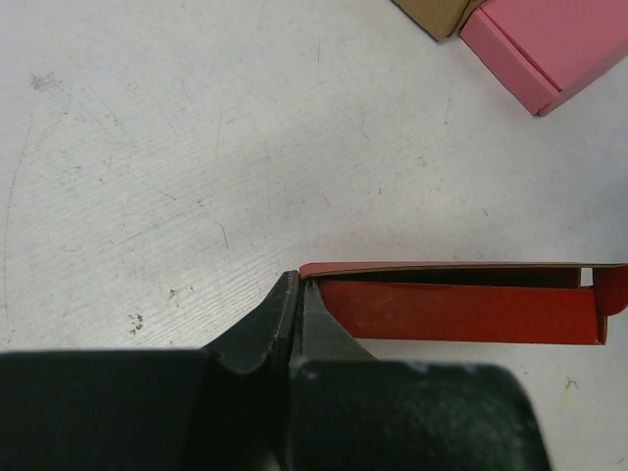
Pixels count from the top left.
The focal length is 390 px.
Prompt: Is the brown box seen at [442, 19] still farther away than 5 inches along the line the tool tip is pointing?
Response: Yes

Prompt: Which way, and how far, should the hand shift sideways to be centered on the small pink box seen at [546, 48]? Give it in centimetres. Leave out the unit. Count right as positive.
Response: 15.8

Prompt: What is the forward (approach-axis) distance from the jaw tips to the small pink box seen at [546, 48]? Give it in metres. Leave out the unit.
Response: 0.180

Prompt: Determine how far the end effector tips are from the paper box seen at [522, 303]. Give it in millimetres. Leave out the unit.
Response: 88

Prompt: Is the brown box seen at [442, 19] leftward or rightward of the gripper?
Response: right

